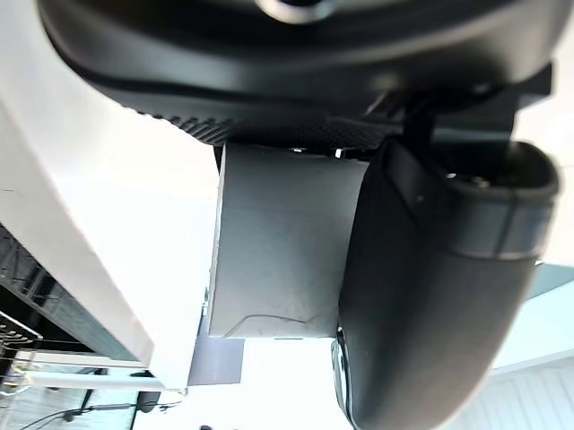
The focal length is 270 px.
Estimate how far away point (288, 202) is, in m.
0.08
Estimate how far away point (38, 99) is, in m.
0.11
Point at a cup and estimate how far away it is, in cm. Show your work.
Location: (282, 242)
Edges: (276, 337), (295, 154)
Apparent size = sqrt((295 - 276)**2 + (337 - 154)**2) = 184 px
Real size ~ 6.0 cm
Depth = focal length * real size / apparent size = 270 * 6.0 / 184 = 8.8 cm
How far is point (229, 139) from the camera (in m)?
0.08
